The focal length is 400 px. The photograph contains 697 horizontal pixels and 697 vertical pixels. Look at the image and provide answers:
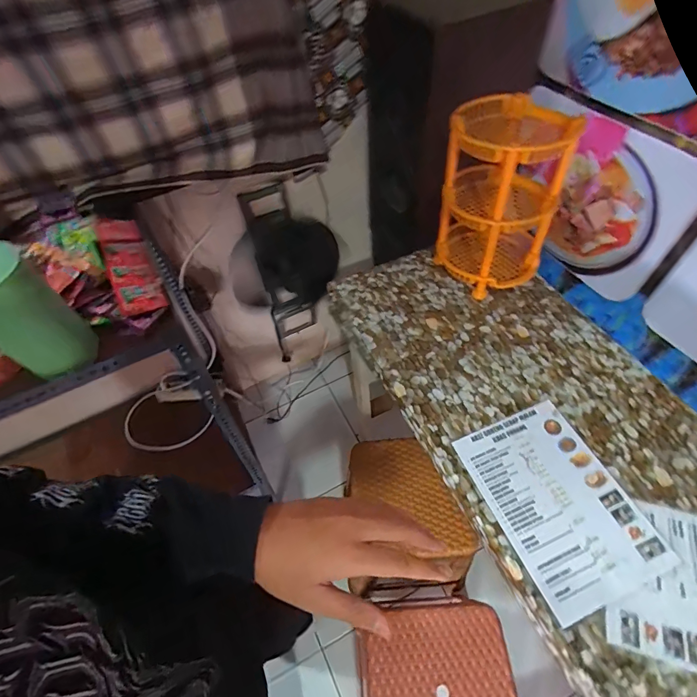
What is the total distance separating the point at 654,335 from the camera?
3.723ft

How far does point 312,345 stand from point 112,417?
2.697ft

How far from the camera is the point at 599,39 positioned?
0.942 metres

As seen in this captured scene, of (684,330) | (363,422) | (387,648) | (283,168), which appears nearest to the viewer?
(387,648)

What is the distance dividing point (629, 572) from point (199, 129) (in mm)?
1096

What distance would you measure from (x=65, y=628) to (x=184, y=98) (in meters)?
0.897

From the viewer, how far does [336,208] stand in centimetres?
127.9

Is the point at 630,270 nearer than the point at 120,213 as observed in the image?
No

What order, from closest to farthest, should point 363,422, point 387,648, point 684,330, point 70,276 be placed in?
point 70,276 < point 387,648 < point 684,330 < point 363,422

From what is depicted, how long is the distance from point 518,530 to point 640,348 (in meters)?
0.839

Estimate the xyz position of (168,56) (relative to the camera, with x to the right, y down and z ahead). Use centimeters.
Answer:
(-35.4, -57.5, 78.8)

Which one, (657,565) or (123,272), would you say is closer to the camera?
(657,565)

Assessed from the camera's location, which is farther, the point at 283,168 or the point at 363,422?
the point at 363,422

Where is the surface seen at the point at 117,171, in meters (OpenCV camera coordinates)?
(-0.481, -0.368, 0.832)

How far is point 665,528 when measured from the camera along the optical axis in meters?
0.620

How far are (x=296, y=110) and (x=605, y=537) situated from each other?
0.976 metres

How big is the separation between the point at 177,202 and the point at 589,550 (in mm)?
1168

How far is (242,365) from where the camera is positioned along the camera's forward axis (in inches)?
56.25

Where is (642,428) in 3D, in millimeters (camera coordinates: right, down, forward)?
(524, 143, 714)

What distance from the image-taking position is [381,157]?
46.26 inches

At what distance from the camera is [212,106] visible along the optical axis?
84.5cm

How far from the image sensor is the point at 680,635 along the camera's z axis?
0.547 m

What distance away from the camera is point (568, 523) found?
63.6cm
